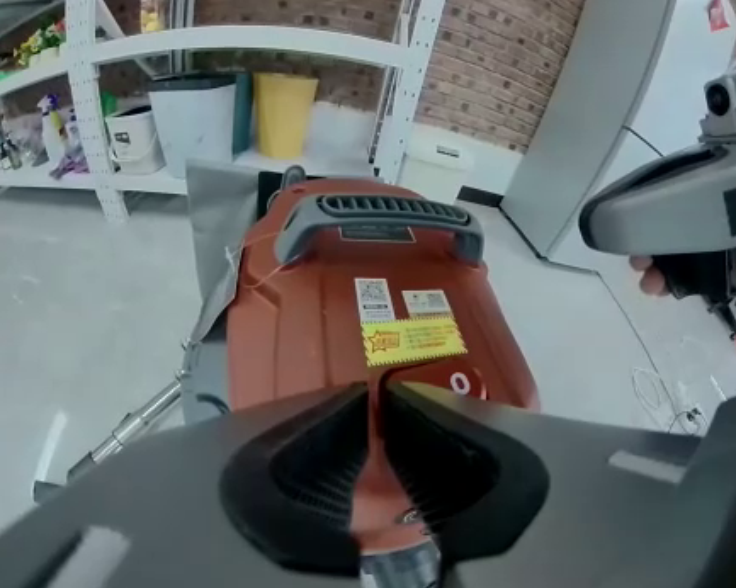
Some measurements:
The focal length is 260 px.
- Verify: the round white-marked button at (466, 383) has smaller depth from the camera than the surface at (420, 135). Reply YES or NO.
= YES.
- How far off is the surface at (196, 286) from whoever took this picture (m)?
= 0.635
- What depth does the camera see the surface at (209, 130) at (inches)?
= 21.3
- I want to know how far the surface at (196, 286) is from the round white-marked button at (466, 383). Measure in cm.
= 73.0
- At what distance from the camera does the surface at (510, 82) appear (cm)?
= 88.7
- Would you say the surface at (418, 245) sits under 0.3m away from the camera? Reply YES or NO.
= YES.
